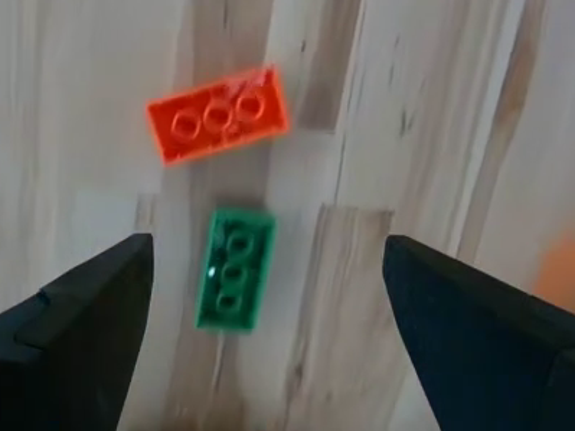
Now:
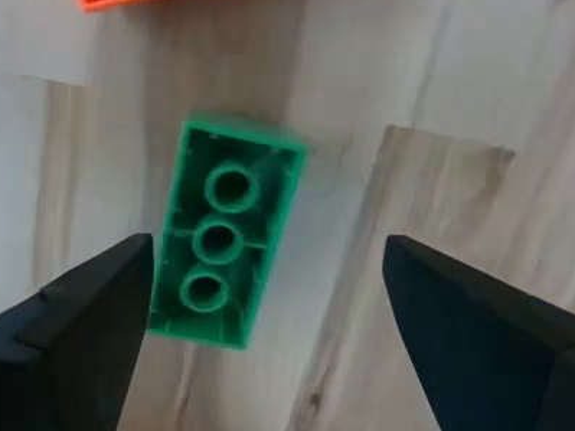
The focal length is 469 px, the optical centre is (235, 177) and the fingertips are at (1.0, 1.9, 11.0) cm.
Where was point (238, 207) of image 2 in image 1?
[243, 255]
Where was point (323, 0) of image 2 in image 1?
[279, 145]
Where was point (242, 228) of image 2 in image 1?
[246, 266]
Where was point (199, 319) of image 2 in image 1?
[225, 320]
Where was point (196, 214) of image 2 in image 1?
[221, 260]
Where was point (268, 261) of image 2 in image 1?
[262, 282]
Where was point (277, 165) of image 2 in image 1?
[262, 230]
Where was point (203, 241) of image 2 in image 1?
[225, 275]
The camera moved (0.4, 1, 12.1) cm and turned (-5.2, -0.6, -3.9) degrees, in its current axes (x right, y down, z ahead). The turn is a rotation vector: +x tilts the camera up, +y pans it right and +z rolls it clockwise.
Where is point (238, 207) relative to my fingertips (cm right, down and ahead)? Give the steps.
Match in image 1: (243, 255)
Lens distortion: small
Without the rotation = (243, 255) rotated by (5.2, 0.6, 3.9) degrees = (244, 212)
Shift in x = 244 - 238 = 6 px, too small to triangulate
Estimated depth ≈ 12.3 cm
Right of the camera = (x - centre x) * depth / focal length = (238 - 235) * 12.3 / 469 = 0.1 cm
Down from the camera = (y - centre y) * depth / focal length = (207 - 177) * 12.3 / 469 = 0.8 cm
From the fingertips = (right, down, depth) - fingertips = (0.1, 0.8, 12.3) - (1.0, 1.9, 11.0) = (-0.9, -1.1, 1.3) cm
Would closing now pinch that exact spot? no
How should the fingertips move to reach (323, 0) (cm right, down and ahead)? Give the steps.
Match in image 1: (279, 145)
Lens distortion: small
Without the rotation = (279, 145) rotated by (5.2, 0.6, 3.9) degrees = (288, 105)
Shift in y = 105 - 0 = 105 px
Pixels from centre = 105 - 177 = -72 px
Depth = (focal length * move down - pixels from centre * move ahead) / shift = (469 * 1 - (-72) * 12.1) / 105 = (469 - (-871.2)) / 105 = 1340.2 / 105 = 12.8 cm
Right of the camera = (x - centre x) * depth / focal length = (323 - 235) * 12.8 / 469 = 2.4 cm
Down from the camera = (y - centre y) * depth / focal length = (0 - 177) * 12.8 / 469 = -4.8 cm
From the fingertips = (right, down, depth) - fingertips = (2.4, -4.8, 12.8) - (1.0, 1.9, 11.0) = (1.4, -6.7, 1.8) cm
Would closing now pinch that exact spot? no
